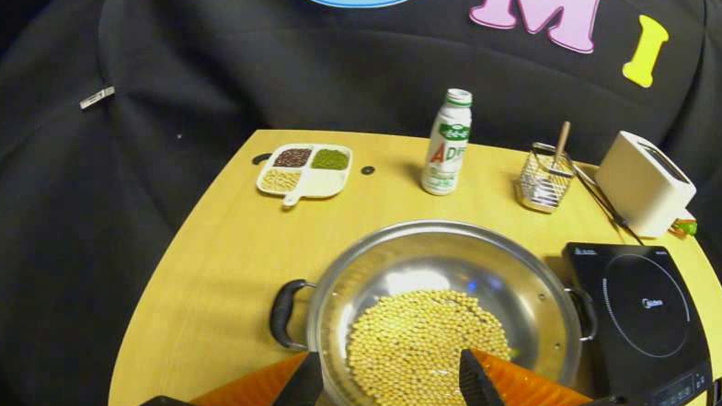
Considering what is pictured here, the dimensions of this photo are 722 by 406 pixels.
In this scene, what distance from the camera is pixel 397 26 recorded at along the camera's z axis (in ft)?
1.761

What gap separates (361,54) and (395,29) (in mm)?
103

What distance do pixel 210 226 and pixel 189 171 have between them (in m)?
0.458

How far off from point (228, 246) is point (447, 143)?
37.2 centimetres

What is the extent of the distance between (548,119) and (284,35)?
71.5 centimetres

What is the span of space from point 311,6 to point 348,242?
561 millimetres

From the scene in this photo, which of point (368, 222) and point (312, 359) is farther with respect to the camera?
point (368, 222)

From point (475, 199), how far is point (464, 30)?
44.1 cm

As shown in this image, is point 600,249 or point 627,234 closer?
point 600,249

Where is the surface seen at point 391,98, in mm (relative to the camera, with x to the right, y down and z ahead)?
(69, -287, 672)

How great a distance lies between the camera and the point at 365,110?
0.694 m

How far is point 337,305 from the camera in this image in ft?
0.957

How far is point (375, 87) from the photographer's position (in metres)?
0.649

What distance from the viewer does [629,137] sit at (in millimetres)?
437

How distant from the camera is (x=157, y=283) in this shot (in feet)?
1.090

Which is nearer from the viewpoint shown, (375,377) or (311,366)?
(311,366)

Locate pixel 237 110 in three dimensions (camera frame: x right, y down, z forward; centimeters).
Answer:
(-31.7, -27.1, 67.4)

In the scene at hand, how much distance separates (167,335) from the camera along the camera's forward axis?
272 millimetres

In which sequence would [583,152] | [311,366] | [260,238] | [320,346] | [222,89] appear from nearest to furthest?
[311,366], [320,346], [260,238], [222,89], [583,152]

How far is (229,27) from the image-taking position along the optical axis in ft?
1.678

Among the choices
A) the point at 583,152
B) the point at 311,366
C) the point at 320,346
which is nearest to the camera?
the point at 311,366

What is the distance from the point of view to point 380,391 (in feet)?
0.774

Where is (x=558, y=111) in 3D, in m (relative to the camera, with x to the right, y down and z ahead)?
(0.536, -0.300, 0.647)
